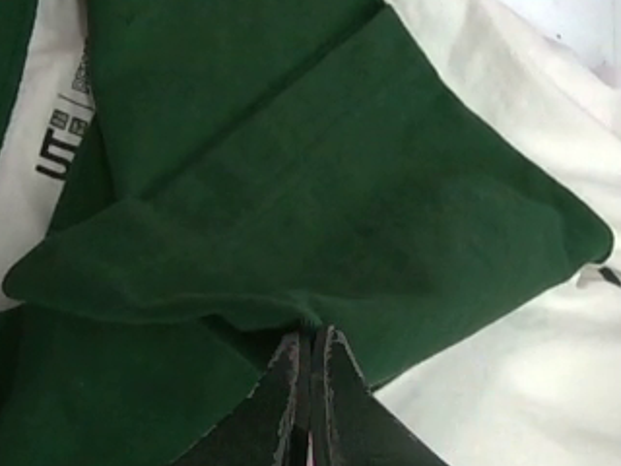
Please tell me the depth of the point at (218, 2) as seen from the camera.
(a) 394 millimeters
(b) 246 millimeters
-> (b)
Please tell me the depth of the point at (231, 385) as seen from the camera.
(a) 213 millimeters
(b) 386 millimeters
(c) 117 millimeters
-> (a)
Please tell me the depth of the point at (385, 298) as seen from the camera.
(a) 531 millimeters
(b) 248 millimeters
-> (b)
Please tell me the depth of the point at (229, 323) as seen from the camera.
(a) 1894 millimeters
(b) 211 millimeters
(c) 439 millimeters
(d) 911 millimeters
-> (b)
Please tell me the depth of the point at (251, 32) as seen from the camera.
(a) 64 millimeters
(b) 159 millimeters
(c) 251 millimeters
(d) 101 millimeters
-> (c)
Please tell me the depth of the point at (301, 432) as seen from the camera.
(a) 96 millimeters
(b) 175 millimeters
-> (a)
